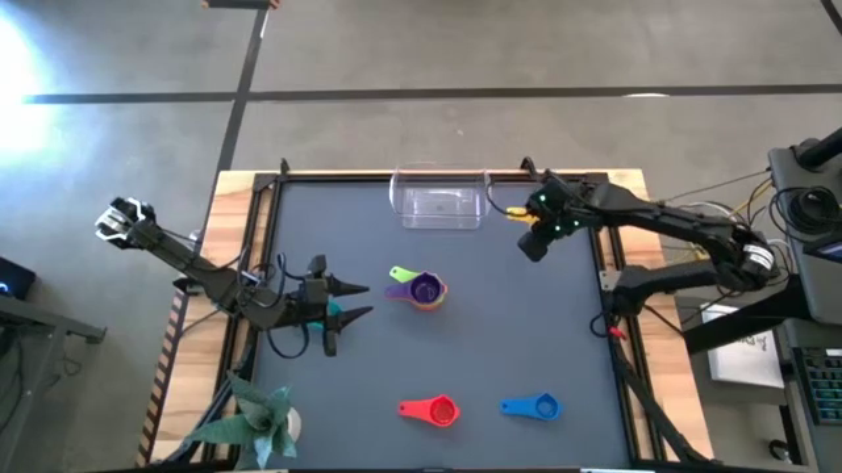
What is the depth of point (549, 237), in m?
0.92
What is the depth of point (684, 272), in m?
0.80
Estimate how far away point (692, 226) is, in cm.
68.4
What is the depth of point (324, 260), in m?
0.78
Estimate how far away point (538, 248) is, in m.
0.89
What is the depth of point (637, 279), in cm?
89.5
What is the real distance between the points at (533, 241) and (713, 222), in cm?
32.0
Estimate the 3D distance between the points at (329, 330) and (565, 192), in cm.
50.2
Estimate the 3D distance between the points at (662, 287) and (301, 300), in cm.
70.2
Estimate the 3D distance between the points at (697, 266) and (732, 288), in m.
0.08
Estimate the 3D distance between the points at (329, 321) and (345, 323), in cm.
4.5
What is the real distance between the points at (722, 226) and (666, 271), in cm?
19.4
